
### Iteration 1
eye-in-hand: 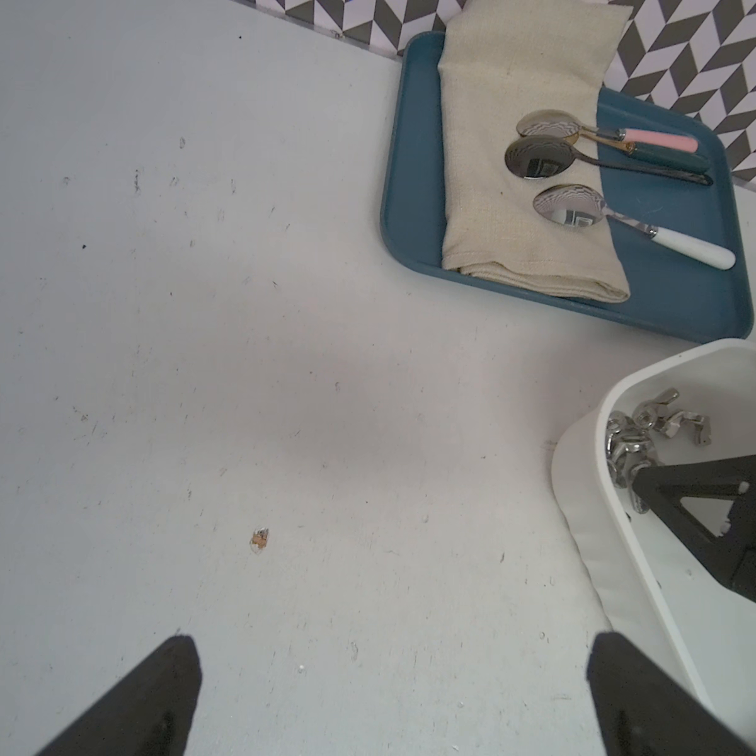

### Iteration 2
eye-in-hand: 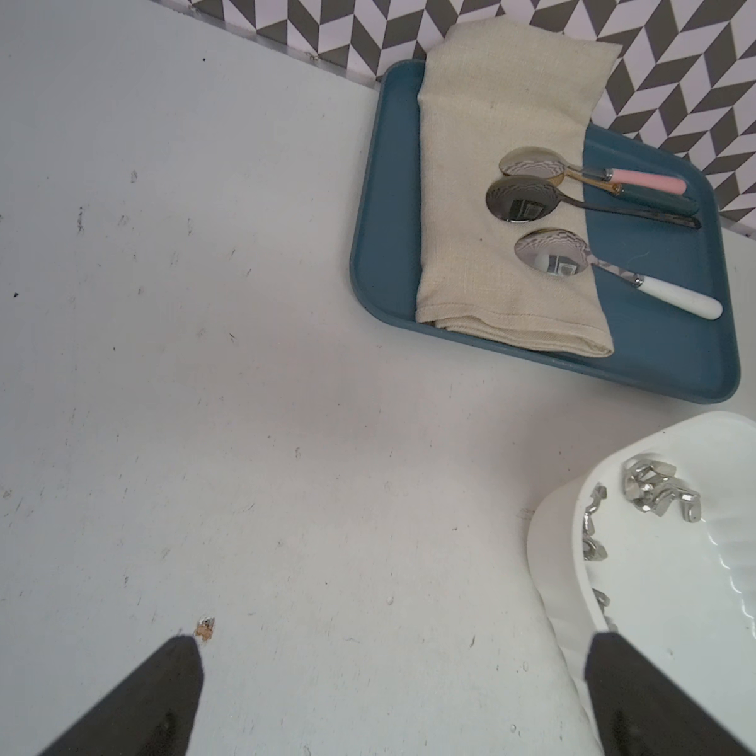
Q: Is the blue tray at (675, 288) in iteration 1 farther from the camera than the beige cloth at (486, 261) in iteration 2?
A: yes
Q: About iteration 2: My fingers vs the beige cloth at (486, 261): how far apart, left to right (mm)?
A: right: 90 millimetres
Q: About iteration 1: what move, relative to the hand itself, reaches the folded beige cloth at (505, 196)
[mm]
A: right: 112 millimetres; up: 67 millimetres; forward: 284 millimetres
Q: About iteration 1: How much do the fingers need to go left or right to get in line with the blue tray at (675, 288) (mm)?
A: right: 265 millimetres
